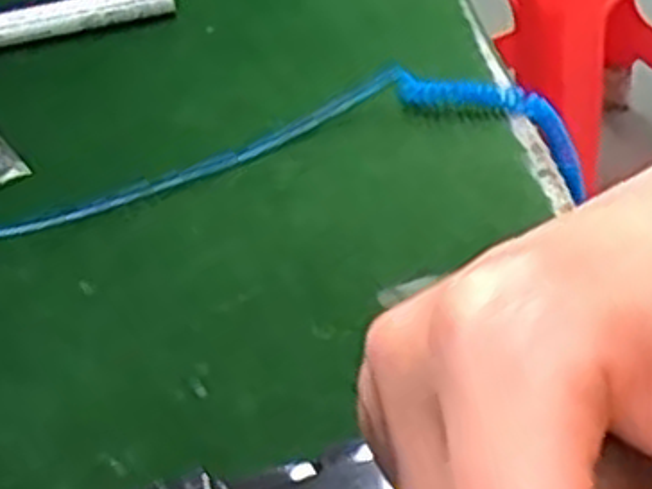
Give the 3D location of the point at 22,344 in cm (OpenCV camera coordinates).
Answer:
(-10.6, 3.5, 42.7)

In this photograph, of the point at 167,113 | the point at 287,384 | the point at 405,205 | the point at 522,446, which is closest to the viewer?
the point at 522,446

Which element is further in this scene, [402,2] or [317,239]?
[402,2]

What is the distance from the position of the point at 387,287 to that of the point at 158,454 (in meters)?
0.099

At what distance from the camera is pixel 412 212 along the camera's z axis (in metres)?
0.458

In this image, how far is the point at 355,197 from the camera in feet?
1.543

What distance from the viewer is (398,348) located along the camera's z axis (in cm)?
18.8

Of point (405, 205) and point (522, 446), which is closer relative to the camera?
point (522, 446)

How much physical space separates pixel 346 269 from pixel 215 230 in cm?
5.6

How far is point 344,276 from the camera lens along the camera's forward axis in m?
0.438

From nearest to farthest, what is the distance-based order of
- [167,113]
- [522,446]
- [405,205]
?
1. [522,446]
2. [405,205]
3. [167,113]

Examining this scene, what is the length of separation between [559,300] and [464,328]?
14 mm

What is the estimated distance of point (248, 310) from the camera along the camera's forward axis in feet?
1.415

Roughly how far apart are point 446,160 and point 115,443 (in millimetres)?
173

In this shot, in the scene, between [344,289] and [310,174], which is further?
[310,174]

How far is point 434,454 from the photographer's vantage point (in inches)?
6.84

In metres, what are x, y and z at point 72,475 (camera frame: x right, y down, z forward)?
(-0.083, 0.076, 0.398)

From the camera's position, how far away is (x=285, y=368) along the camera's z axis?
417 millimetres

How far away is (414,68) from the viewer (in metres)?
0.541

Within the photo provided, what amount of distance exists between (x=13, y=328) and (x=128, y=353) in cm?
4.4

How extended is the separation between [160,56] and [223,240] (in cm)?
13.5

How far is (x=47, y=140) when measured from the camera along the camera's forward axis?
0.510 meters

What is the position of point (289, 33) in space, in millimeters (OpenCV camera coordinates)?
(-17, -98, 561)
